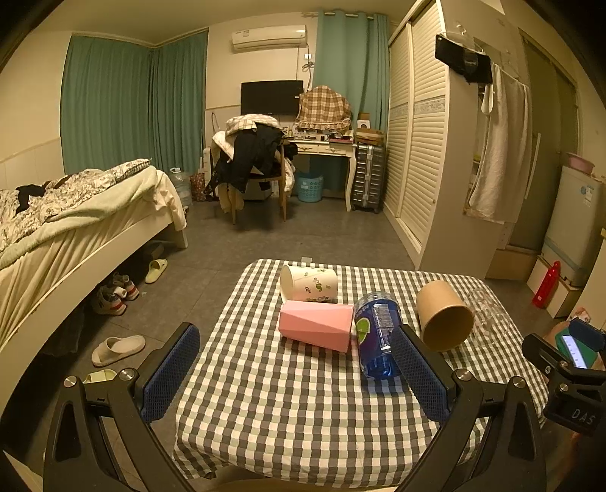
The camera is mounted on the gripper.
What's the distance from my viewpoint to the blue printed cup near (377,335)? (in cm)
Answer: Around 25.7 cm.
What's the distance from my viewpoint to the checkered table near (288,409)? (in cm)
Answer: Around 22.8 cm.
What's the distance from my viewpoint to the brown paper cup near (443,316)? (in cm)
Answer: Around 32.8 cm.
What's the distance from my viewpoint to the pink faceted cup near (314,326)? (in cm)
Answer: Around 28.7 cm.
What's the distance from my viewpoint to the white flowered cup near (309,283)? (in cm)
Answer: Around 35.5 cm.
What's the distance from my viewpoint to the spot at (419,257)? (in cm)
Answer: Around 136.7 cm.
